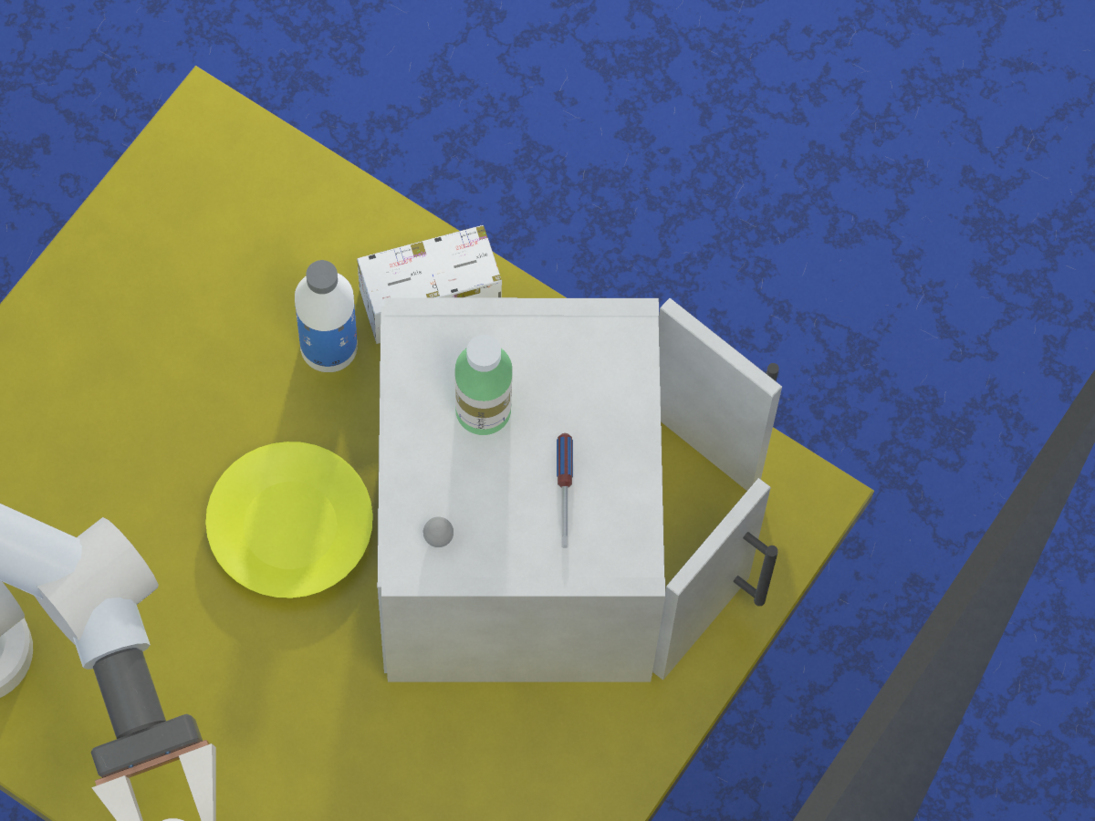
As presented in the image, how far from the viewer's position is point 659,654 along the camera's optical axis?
10.127 ft

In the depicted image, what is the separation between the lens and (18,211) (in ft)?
14.167

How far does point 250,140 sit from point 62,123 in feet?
3.527

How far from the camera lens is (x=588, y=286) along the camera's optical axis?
4.295 m

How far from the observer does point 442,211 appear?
14.212 ft

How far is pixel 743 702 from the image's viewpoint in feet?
13.393

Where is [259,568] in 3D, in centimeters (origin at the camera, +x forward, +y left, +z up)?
(317.0, 28.0, -15.4)

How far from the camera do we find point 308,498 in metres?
3.204

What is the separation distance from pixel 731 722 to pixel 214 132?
1.138m

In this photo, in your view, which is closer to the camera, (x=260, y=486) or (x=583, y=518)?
(x=583, y=518)

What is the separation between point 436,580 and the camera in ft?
9.550

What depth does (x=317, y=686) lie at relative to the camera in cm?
313.5

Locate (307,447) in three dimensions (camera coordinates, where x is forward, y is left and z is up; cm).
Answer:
(320.6, 23.6, -3.6)

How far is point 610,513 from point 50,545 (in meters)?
0.500

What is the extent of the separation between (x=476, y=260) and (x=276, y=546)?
1.134 feet

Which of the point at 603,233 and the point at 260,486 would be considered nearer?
the point at 260,486

